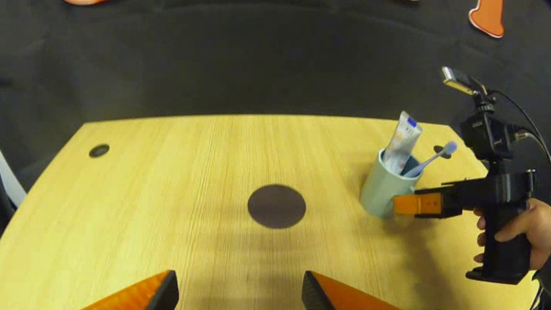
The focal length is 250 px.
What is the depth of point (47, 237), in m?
0.307
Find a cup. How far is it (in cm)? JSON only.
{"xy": [386, 183], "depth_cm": 29.9}
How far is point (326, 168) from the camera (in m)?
0.421
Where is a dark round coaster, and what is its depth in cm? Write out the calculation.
Location: (276, 205)
Opposite edges: (248, 206), (305, 206)
Size in the image = 305 − 248 = 57 px
Real size ≈ 8.7 cm
Depth = focal length × real size ÷ size in the image = 250 × 8.7 ÷ 57 = 38.2 cm
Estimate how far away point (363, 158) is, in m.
0.441
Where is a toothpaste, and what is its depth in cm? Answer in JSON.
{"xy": [397, 155], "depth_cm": 28.7}
